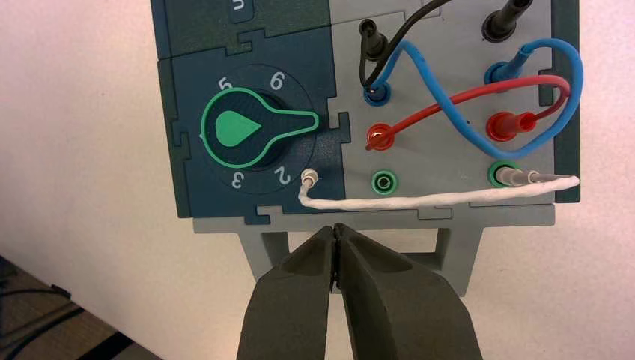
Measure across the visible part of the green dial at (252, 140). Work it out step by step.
Real size: about 3.7 cm
Edge pixels: (243, 168), (266, 101)
Size in the image = sqrt((266 - 243)^2 + (168 - 101)^2) = 71 px
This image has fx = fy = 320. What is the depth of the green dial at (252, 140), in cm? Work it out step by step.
Distance from the camera = focal length * real size / size in the image = 320 * 3.7 / 71 = 16.7 cm
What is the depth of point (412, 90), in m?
0.164
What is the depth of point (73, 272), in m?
0.362
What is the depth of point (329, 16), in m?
0.170
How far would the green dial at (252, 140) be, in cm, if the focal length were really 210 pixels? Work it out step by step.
Distance from the camera = focal length * real size / size in the image = 210 * 3.7 / 71 = 10.9 cm
